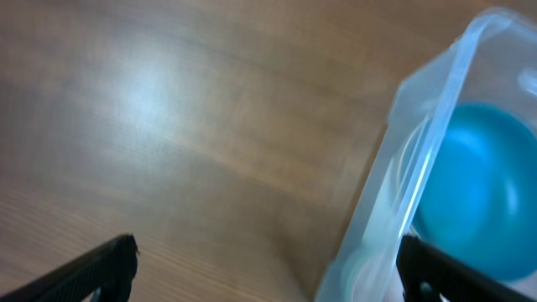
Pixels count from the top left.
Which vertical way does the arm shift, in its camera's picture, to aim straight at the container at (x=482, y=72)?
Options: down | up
up
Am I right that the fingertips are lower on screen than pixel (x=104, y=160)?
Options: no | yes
yes
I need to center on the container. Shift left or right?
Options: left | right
right
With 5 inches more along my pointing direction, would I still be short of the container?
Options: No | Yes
Yes
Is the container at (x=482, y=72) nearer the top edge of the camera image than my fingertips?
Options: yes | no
yes
